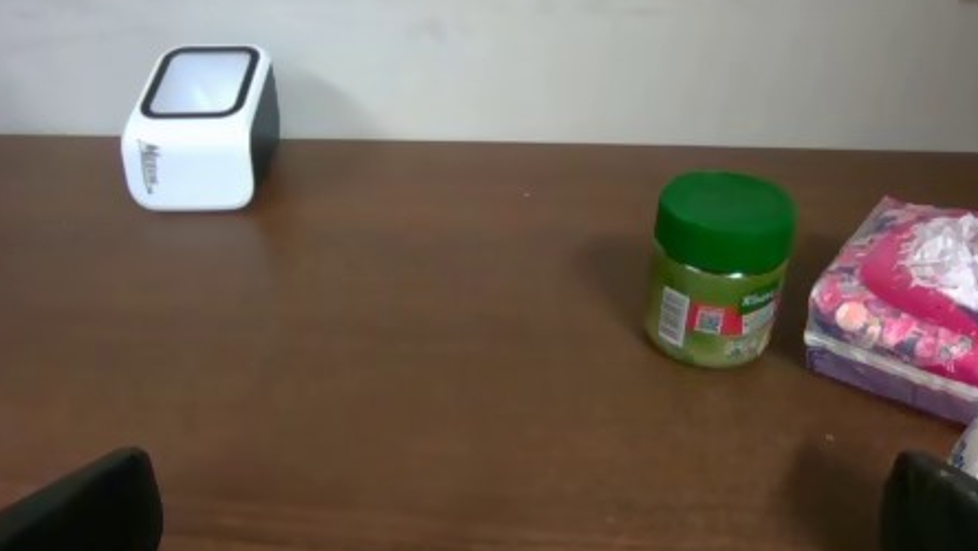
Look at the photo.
Question: The green-lidded jar is how far from the camera?
Answer: 33 cm

Question: In this image, is the green-lidded jar narrower than 2 cm?
Answer: no

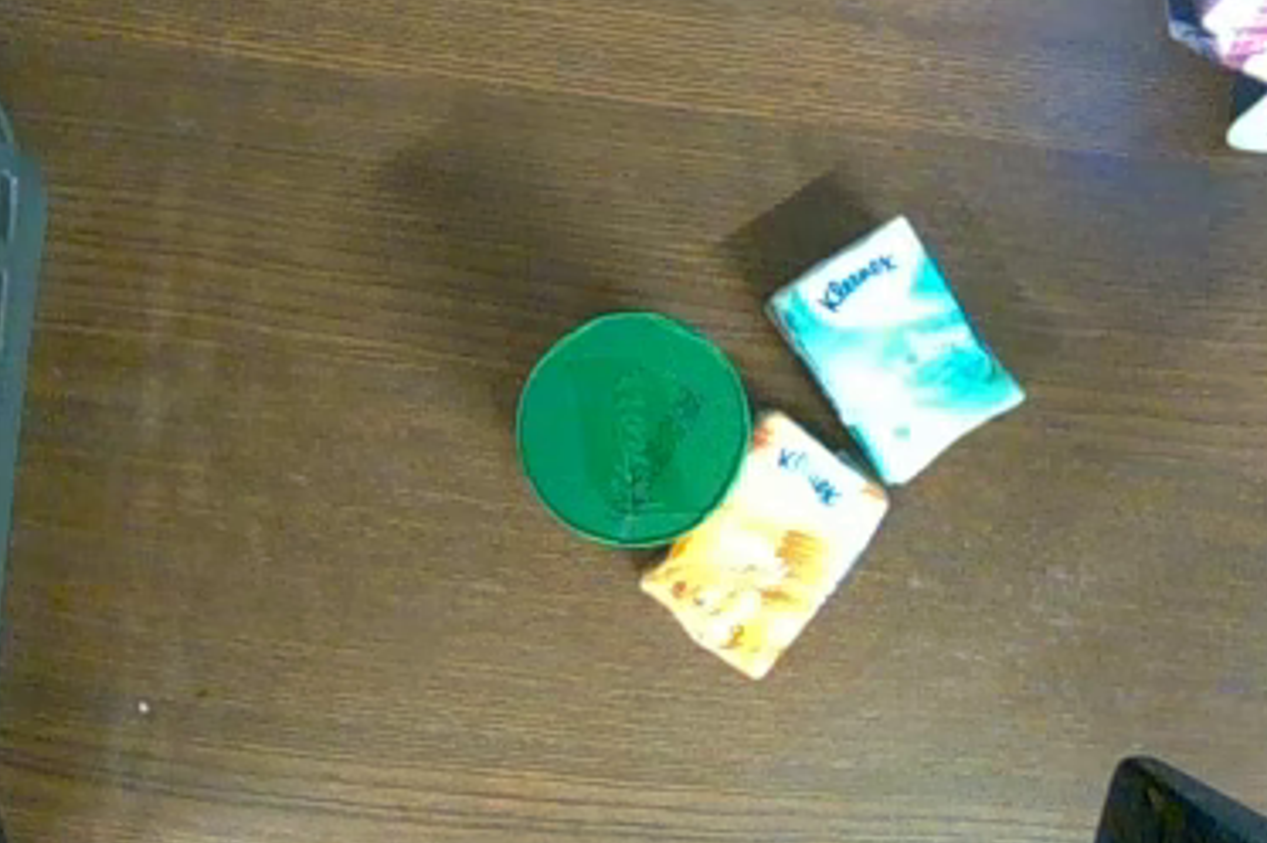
Question: The green lid is how far from the camera?
Answer: 31 cm

Question: In this image, is the green lid narrower than 10 cm?
Answer: yes

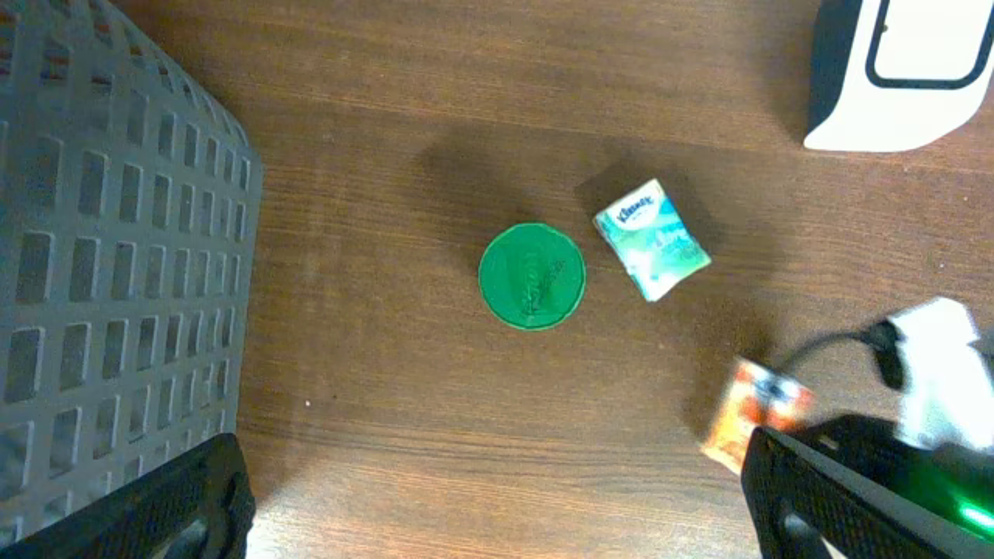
Question: The teal packet is how far from the camera?
Answer: 36 cm

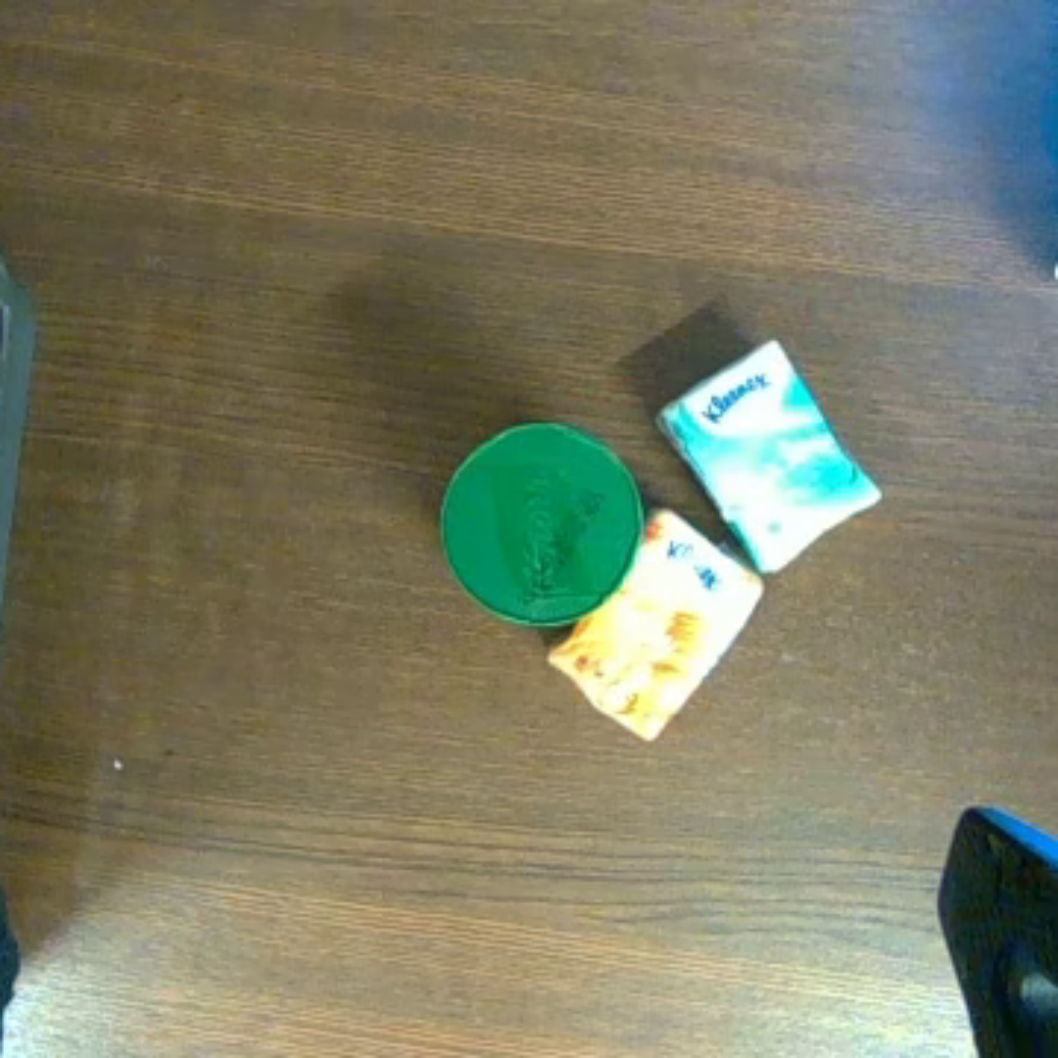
Question: The green lid is how far from the camera?
Answer: 31 cm

